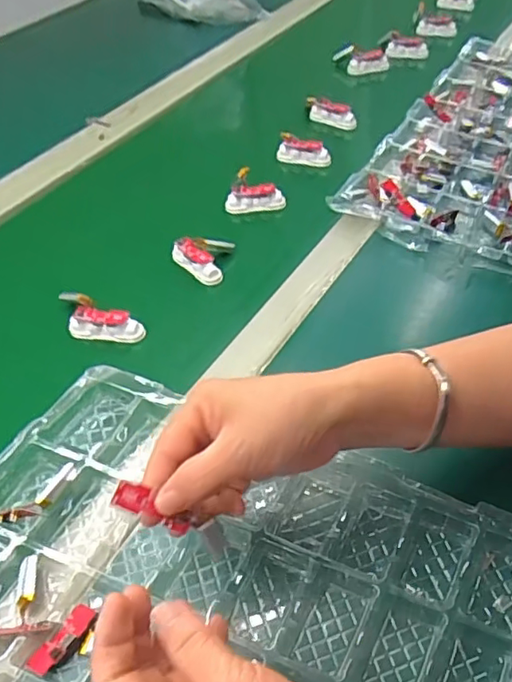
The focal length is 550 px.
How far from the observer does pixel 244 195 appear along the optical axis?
642 mm

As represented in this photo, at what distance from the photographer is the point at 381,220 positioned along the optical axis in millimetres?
587

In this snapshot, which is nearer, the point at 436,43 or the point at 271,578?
the point at 271,578

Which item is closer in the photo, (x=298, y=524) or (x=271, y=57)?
(x=298, y=524)

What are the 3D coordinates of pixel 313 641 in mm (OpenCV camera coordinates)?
(34, 184, 307)

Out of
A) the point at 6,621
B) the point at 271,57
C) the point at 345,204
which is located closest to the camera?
the point at 6,621

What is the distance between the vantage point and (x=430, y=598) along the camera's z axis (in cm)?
31.2

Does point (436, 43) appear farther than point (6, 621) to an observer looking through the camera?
Yes

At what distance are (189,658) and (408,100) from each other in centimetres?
91.3

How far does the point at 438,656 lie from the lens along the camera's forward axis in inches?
11.07

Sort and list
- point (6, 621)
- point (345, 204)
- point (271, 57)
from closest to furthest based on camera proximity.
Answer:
point (6, 621) → point (345, 204) → point (271, 57)

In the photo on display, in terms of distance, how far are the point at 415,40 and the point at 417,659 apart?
91.4 centimetres

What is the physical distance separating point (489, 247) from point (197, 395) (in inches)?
14.42

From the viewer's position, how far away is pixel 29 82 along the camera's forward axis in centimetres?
90.1

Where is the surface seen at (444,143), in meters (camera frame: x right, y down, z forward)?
(0.233, -0.225, 0.703)

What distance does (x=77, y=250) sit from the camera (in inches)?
30.52

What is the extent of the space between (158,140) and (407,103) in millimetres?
394

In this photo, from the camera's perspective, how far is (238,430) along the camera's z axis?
30.0 centimetres

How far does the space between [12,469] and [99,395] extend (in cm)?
8.1

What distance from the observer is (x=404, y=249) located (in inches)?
22.63

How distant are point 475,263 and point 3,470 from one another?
44.5cm

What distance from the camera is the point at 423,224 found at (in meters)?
0.58

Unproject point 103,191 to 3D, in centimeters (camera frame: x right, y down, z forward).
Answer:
(-16.5, -15.7, 75.1)
